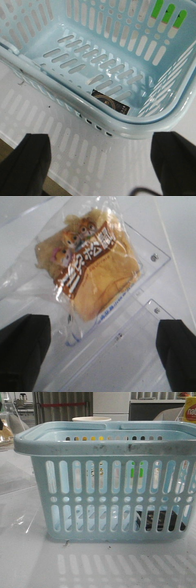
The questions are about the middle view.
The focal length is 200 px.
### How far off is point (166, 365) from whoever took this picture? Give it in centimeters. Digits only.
9.1

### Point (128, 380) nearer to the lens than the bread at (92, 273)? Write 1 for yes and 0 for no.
0

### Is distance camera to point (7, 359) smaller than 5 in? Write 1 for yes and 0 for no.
1

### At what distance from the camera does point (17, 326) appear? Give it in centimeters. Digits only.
9.3

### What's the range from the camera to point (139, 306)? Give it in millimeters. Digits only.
323

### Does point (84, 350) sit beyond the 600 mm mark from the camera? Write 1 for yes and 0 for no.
0

